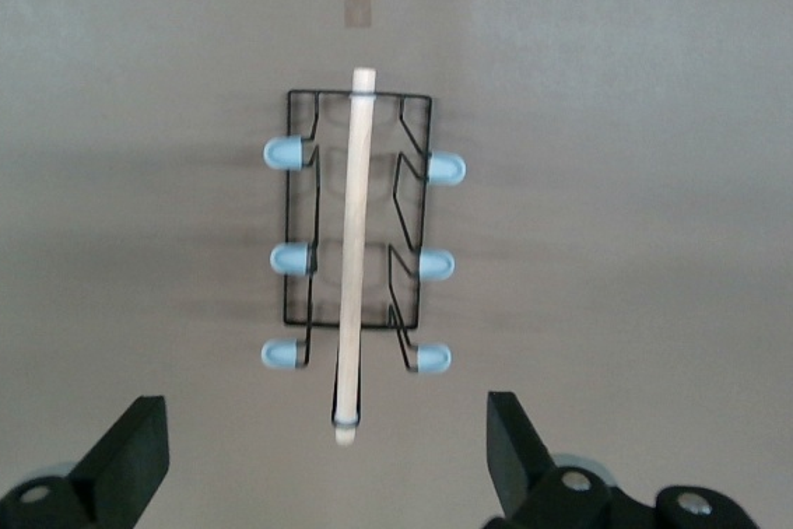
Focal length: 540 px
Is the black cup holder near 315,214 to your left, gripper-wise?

yes

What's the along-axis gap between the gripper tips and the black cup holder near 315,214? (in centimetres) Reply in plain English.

Around 35.5 cm to go.

